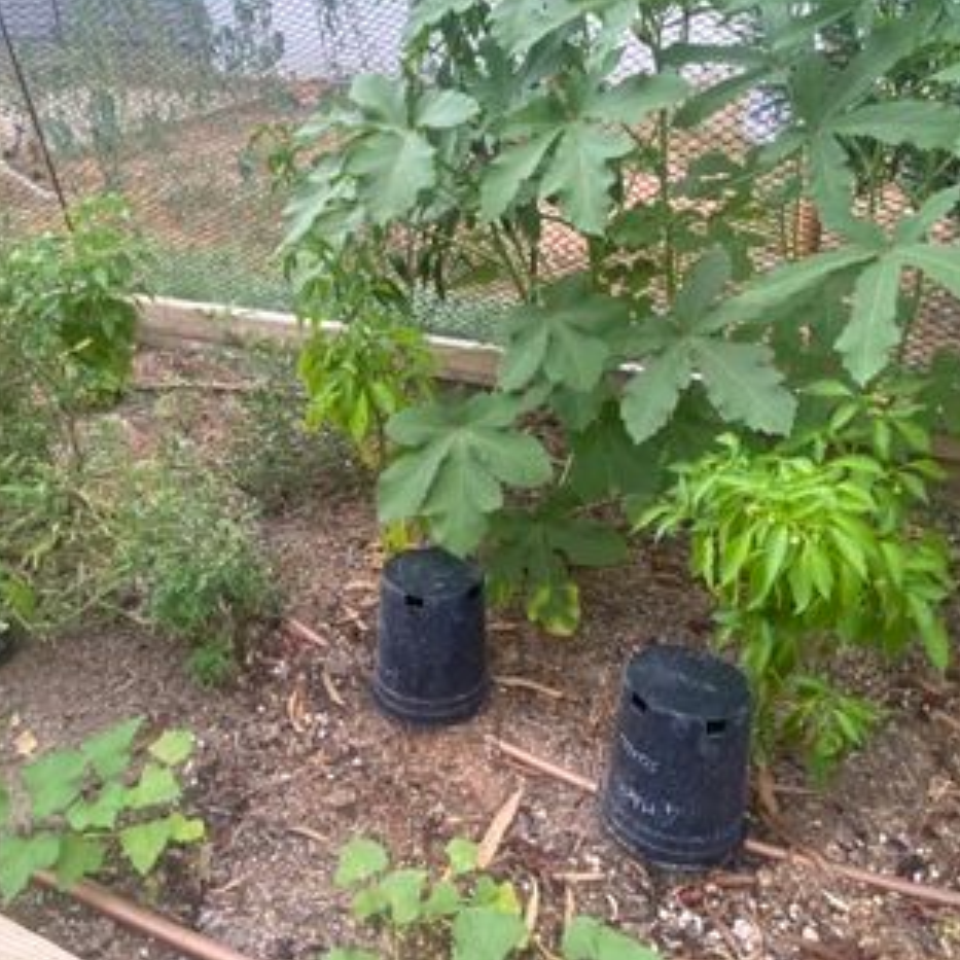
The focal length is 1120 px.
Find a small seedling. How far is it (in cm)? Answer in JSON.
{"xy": [436, 905], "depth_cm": 99.5}
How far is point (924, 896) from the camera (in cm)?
107.1
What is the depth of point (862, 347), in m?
0.883
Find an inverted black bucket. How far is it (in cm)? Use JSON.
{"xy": [680, 757], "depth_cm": 103.2}
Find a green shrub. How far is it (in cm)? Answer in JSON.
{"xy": [810, 569], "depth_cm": 87.7}
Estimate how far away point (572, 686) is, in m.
1.304
